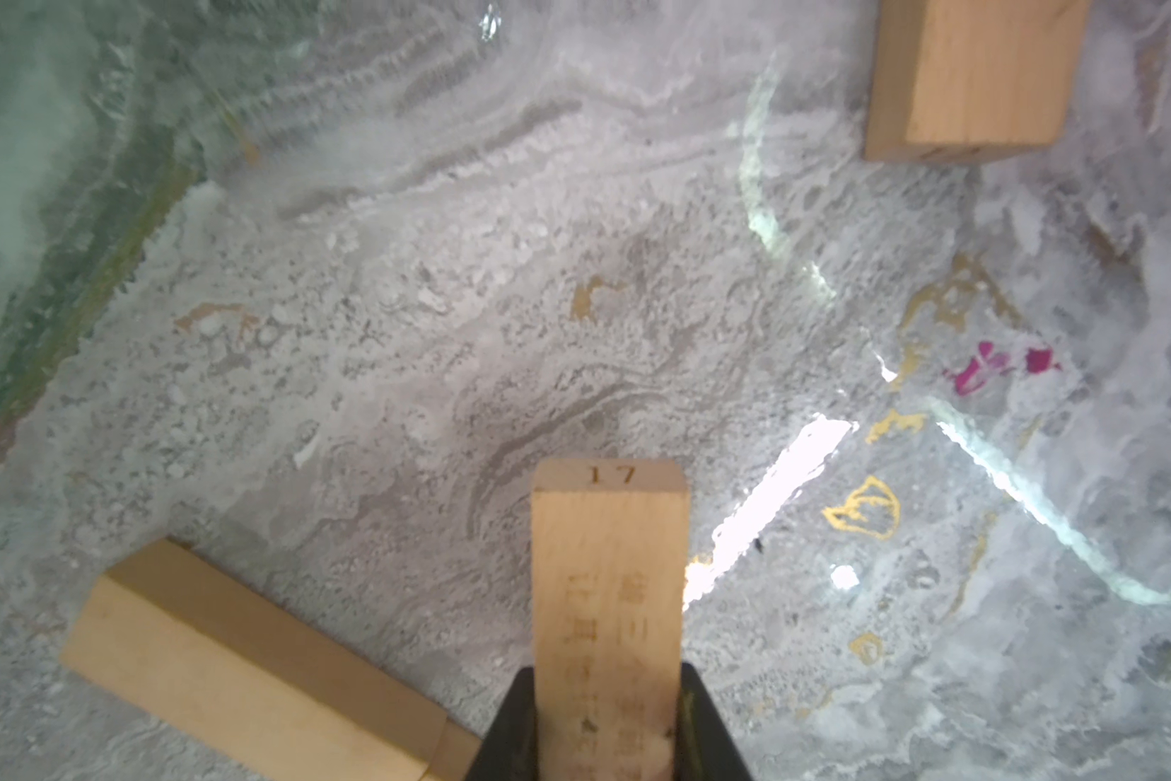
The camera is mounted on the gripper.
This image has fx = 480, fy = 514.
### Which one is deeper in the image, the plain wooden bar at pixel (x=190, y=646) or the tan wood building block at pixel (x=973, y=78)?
The plain wooden bar

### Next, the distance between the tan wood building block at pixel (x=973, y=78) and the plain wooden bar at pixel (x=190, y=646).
169 mm

